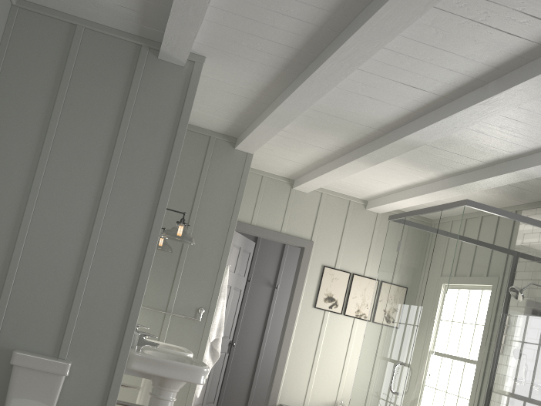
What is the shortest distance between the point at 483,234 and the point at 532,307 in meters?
0.59

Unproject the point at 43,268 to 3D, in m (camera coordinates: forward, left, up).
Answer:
(3.93, 1.33, -0.38)

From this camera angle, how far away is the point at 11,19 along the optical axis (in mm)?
4034

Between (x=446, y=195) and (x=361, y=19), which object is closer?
(x=361, y=19)

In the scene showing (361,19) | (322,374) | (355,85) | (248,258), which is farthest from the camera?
(248,258)

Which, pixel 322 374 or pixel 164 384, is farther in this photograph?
pixel 322 374

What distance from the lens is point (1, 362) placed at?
3.82 metres

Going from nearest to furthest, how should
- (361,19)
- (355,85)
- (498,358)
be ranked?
(361,19) → (355,85) → (498,358)

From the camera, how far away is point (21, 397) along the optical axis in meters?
3.72

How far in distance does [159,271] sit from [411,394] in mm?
2413

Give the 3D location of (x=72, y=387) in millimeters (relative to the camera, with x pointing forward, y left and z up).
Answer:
(3899, 1157, -1077)

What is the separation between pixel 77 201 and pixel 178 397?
245 cm

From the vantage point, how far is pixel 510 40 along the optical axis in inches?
125

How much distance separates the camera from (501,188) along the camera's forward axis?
5.69 metres

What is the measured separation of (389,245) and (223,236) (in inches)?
57.1

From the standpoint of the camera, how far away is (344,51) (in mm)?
3483

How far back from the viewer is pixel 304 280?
23.5 ft

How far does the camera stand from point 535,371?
14.9 feet

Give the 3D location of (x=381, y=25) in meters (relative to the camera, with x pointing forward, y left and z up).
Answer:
(3.12, -0.50, 0.79)

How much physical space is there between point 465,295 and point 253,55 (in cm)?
205

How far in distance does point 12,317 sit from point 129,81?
1.57 meters

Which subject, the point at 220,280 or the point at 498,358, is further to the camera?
the point at 220,280

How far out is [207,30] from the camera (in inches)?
152
